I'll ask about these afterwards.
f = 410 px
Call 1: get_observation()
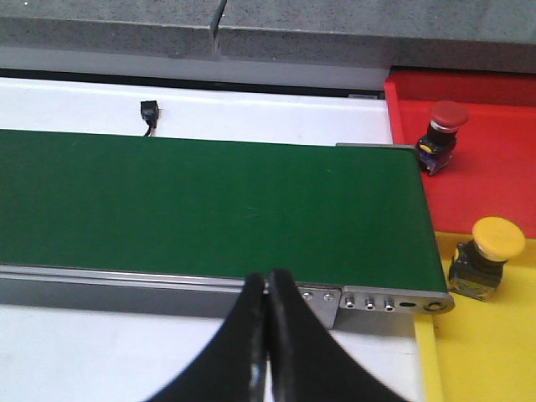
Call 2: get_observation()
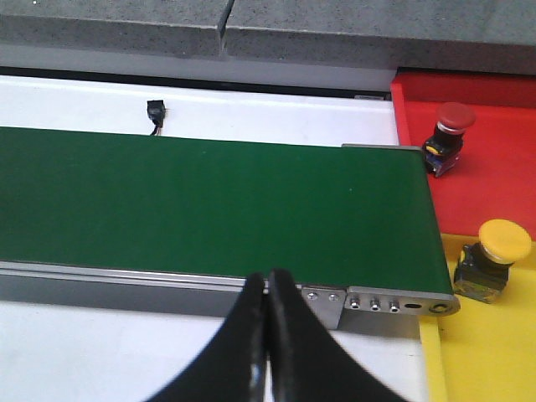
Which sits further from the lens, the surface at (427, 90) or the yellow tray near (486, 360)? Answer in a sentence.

Of the pair the yellow tray near (486, 360) and the surface at (427, 90), the one farther out is the surface at (427, 90).

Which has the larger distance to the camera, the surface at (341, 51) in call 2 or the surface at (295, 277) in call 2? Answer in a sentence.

Of the surface at (341, 51) in call 2 and the surface at (295, 277) in call 2, the one sitting further away is the surface at (341, 51) in call 2.

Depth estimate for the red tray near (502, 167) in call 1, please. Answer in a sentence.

Along the camera's viewing axis, the red tray near (502, 167) in call 1 is 47.0 cm out.

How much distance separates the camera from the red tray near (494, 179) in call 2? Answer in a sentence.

From the lens, the red tray near (494, 179) in call 2 is about 45.8 cm away.

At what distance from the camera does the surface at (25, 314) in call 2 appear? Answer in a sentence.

By my estimate, the surface at (25, 314) in call 2 is 36.3 cm from the camera.

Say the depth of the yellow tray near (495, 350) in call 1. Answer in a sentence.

The depth at the yellow tray near (495, 350) in call 1 is 33.7 cm.

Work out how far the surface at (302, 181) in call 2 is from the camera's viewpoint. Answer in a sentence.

The camera is separated from the surface at (302, 181) in call 2 by 36.8 cm.

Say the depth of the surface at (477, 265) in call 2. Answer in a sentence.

Looking through the camera, the surface at (477, 265) in call 2 is about 34.2 cm away.

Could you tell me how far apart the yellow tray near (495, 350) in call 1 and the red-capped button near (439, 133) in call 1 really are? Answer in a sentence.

Measured point to point, the yellow tray near (495, 350) in call 1 and the red-capped button near (439, 133) in call 1 are 20.7 cm apart.

